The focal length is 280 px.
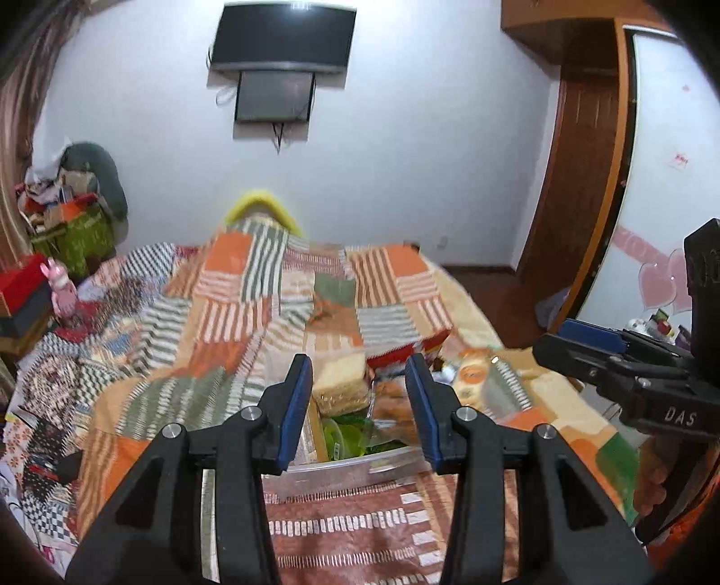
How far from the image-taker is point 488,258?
2.19 metres

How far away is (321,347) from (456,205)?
1.67 meters

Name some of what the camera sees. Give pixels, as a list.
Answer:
- clear bin (347,466)

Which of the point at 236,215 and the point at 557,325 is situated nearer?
the point at 557,325

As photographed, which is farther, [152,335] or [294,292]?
[294,292]

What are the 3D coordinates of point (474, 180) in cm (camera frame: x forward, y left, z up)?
(174.2, -80.2, 78.6)

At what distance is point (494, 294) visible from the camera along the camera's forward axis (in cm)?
193.1

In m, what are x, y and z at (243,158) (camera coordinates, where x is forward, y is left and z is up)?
(1.283, 0.641, 0.721)

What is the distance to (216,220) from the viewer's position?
1.41 m

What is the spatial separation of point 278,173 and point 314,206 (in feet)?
0.97

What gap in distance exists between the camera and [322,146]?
137.7cm

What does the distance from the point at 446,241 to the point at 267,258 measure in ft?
5.09

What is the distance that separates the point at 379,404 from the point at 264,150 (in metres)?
1.47

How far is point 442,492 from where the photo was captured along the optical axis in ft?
0.74

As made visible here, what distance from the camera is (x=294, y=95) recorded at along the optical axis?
43.84 inches

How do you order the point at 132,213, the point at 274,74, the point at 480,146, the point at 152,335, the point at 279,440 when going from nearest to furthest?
the point at 279,440, the point at 152,335, the point at 274,74, the point at 132,213, the point at 480,146

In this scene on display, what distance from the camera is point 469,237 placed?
2008mm

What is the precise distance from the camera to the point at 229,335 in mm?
527
